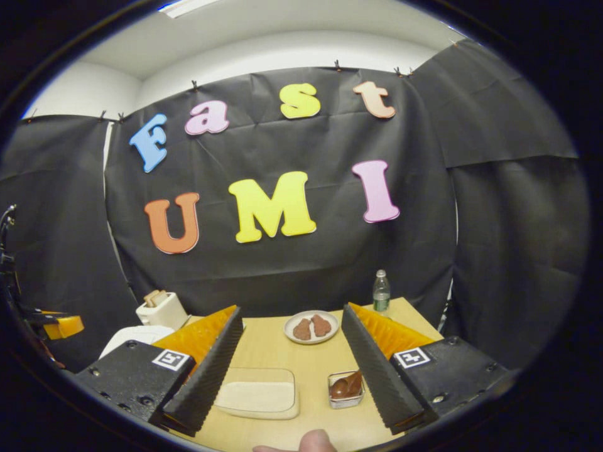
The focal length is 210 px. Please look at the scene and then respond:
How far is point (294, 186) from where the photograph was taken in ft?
2.890

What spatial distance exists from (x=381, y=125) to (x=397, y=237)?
0.664 m

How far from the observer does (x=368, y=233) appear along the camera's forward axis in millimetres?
866

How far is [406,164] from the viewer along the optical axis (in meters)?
0.880

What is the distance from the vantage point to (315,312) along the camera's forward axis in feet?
2.432

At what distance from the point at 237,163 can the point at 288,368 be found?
3.087 ft

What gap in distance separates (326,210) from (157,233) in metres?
0.831

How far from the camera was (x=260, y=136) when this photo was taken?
2.833 feet

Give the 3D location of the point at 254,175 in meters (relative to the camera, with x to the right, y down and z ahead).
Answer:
(-0.212, -0.261, 0.873)

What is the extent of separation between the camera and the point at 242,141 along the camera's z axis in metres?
0.857

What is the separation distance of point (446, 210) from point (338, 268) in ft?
2.240

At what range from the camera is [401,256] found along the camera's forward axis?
87.7 cm

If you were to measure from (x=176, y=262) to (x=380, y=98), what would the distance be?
4.933 feet

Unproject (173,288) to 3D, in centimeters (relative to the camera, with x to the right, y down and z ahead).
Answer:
(-64.8, 36.1, 83.5)

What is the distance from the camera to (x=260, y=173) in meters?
0.874

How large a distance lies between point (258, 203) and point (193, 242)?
37.7cm

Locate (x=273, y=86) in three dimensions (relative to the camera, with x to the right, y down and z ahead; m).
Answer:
(-0.137, -0.874, 0.856)

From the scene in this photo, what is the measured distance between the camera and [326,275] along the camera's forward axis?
864mm

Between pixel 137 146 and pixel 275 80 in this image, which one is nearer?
pixel 137 146
